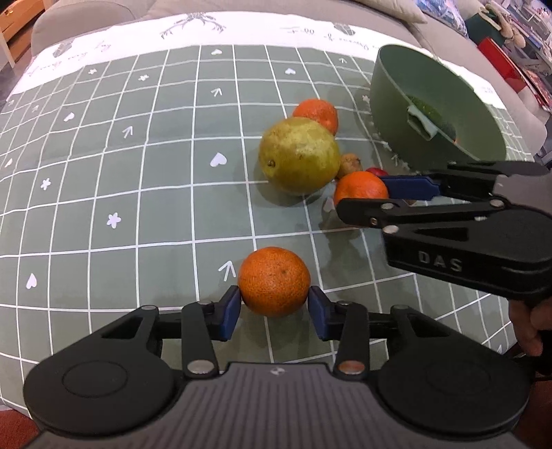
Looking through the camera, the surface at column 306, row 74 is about 29.3 cm away.
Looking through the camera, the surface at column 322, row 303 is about 11.8 cm away.
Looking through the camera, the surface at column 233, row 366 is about 6.1 cm away.
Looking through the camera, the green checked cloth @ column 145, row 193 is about 19.9 cm away.
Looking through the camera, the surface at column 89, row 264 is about 17.0 cm away.
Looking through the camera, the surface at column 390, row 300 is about 20.3 cm away.
